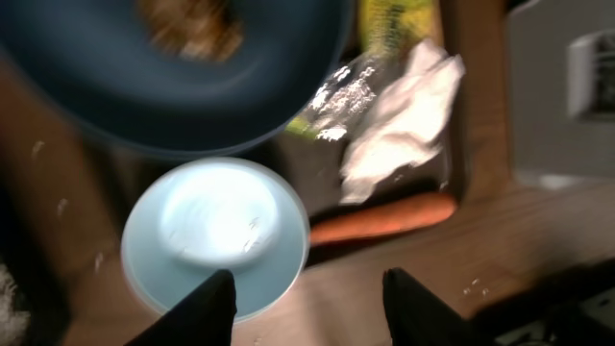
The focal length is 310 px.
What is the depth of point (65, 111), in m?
0.178
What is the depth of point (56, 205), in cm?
22.1
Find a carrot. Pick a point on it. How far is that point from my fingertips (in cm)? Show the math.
Where the fingertips would meet: pixel (306, 284), depth: about 9.5 cm
Carrot: pixel (421, 210), depth: about 26.7 cm
Ahead = object depth - fingertip depth = 26.7 - 9.5 = 17.2 cm
Right of the fingertips: about 9.6 cm
Down from the fingertips: about -0.2 cm
Total distance = sqrt(ahead^2 + right^2 + down^2) = sqrt(17.2^2 + 9.6^2 + (-0.2)^2) = 19.7 cm
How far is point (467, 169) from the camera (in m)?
0.292
